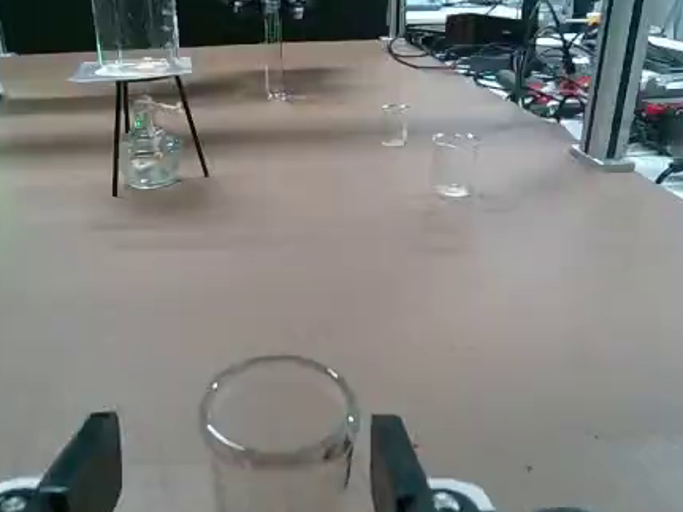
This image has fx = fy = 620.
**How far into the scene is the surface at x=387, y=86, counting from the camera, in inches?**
46.8 inches

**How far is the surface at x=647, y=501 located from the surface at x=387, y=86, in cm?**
98.9 centimeters

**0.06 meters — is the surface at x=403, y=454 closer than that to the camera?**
No

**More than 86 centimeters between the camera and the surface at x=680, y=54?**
Yes

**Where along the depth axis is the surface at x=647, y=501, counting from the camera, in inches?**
12.0 inches

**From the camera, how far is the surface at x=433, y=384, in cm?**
37.7 centimeters

